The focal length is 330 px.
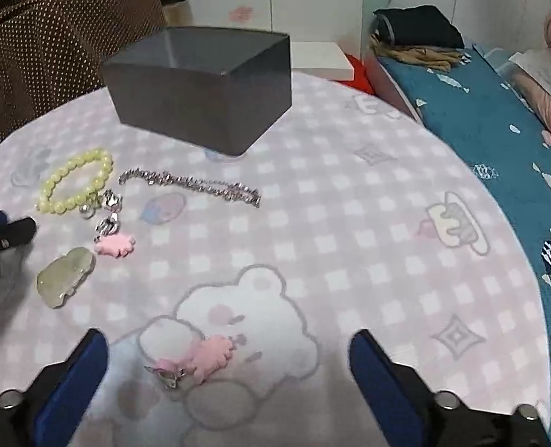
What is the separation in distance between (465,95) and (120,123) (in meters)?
1.04

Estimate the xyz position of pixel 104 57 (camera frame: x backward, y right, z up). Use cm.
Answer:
(-60.2, -37.0, 38.8)

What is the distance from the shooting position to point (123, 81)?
23.3cm

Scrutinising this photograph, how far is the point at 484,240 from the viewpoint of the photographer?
7.30 inches

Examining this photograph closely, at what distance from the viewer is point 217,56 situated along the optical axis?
208 millimetres

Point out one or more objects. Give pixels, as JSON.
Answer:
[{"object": "teal sheet", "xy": [547, 195]}]

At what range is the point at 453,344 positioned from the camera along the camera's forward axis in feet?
0.47

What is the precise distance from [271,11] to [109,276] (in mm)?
1303

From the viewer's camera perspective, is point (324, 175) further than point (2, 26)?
No

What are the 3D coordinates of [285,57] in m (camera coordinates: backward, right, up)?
(-0.241, 0.011, 0.133)

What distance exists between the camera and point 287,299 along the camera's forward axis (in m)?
0.16

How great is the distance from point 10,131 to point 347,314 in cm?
94.8

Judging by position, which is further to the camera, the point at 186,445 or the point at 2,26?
the point at 2,26

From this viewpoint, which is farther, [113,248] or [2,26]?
[2,26]

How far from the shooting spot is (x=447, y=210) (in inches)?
7.96

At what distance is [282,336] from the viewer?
0.498 ft

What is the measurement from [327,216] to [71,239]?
0.17 m

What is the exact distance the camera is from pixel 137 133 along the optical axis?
26.8 cm
